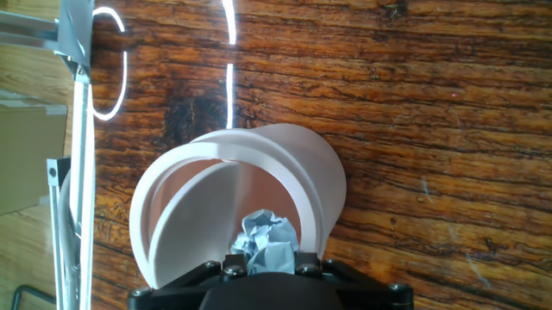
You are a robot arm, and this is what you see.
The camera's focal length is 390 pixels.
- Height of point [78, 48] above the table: 34 millimetres.
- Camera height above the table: 386 millimetres.
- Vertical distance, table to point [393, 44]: 0 millimetres.
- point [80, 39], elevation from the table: 32 millimetres.
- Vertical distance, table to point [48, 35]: 60 millimetres.
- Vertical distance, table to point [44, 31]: 65 millimetres.
